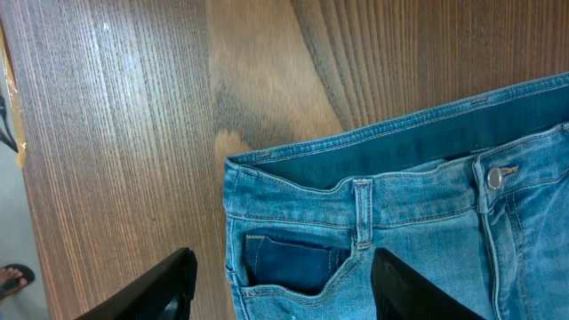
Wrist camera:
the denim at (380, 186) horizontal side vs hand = right
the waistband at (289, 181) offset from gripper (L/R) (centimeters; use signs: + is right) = 0.4
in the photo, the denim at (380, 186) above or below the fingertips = above
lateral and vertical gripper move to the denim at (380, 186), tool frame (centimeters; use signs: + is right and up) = 6.8, -3.5
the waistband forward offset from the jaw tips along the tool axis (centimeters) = 10.8
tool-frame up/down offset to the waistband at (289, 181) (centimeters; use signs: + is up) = -3.2
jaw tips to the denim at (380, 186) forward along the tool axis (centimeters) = 10.6
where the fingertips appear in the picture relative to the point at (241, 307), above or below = above
